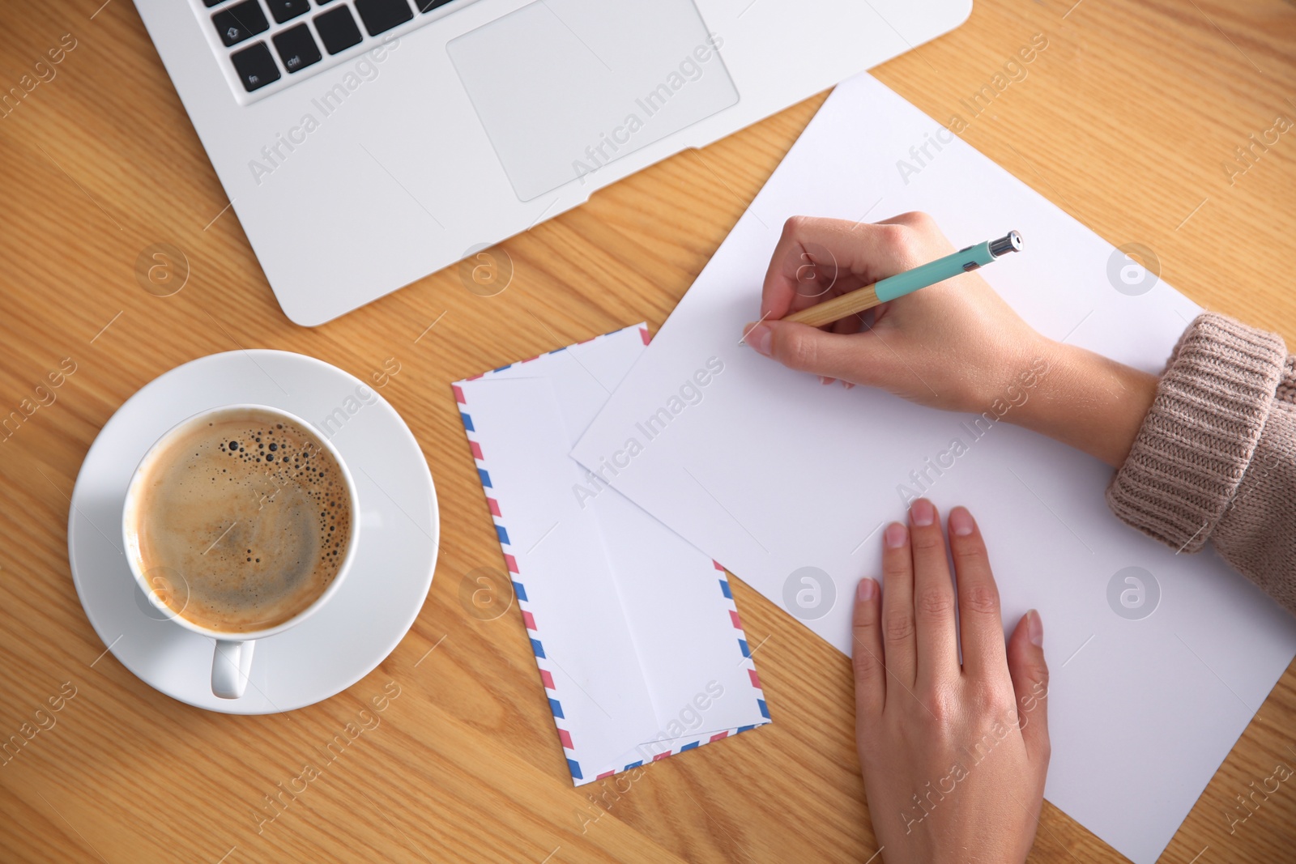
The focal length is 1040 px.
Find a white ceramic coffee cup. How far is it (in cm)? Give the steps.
Location: (231, 643)
Edge pixels: (223, 697), (236, 404)
Apparent size = sqrt((236 - 223)^2 + (697 - 404)^2) = 293 px
True size ≈ 11.2 cm
Distance from the camera = focal length * true size / apparent size = 1040 * 11.2 / 293 = 39.8 cm
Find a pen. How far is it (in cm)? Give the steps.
Location: (907, 280)
Edge pixels: (783, 319), (1019, 239)
Apparent size = sqrt((1019 - 783)^2 + (319 - 239)^2) = 249 px
True size ≈ 10.0 cm
Distance from the camera = focal length * true size / apparent size = 1040 * 10.0 / 249 = 41.8 cm
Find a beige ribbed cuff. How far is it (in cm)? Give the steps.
Location: (1198, 432)
Edge pixels: (1151, 535), (1247, 328)
Apparent size = sqrt((1247 - 1151)^2 + (535 - 328)^2) = 228 px
True size ≈ 9.9 cm
Distance from the camera = focal length * true size / apparent size = 1040 * 9.9 / 228 = 45.2 cm
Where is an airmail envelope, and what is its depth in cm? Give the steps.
Location: (606, 574)
Edge pixels: (516, 364), (675, 753)
Apparent size = sqrt((675 - 516)^2 + (753 - 364)^2) = 420 px
True size ≈ 18.8 cm
Distance from the camera = focal length * true size / apparent size = 1040 * 18.8 / 420 = 46.6 cm
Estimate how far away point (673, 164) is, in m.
0.476
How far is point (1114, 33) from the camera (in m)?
0.486
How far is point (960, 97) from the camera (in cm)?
48.1
